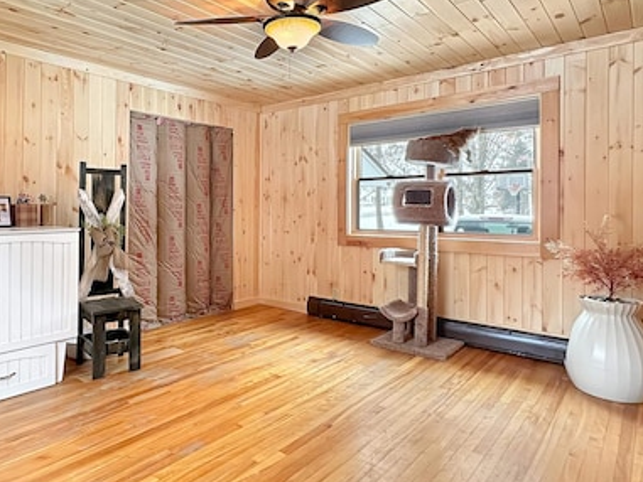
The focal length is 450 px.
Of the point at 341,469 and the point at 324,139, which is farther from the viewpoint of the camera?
the point at 324,139

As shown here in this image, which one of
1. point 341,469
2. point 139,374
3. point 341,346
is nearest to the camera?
point 341,469

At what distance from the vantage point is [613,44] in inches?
135

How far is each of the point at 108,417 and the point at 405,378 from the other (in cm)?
193

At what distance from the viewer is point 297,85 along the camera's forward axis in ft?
14.3

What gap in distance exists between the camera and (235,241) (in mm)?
4950

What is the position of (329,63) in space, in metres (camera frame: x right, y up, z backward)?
(0.04, 1.50, -3.72)

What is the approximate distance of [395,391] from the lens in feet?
9.97

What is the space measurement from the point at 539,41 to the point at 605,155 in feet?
3.11

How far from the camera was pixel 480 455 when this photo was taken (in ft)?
7.71

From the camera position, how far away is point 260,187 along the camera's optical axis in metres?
5.26

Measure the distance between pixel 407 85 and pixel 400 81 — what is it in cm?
7

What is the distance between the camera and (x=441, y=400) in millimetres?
2953

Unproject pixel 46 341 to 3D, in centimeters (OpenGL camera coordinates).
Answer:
(-182, -66, -277)

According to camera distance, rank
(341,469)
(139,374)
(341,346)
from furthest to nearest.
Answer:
(341,346), (139,374), (341,469)

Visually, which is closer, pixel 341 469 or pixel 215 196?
pixel 341 469

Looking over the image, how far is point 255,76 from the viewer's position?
3.99 metres

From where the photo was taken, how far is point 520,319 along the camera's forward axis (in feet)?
12.9

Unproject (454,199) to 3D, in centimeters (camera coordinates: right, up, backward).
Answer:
(102, 35, -381)

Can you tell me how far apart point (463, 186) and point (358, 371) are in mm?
1911

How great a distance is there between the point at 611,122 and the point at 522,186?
724 millimetres

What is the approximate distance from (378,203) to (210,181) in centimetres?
176
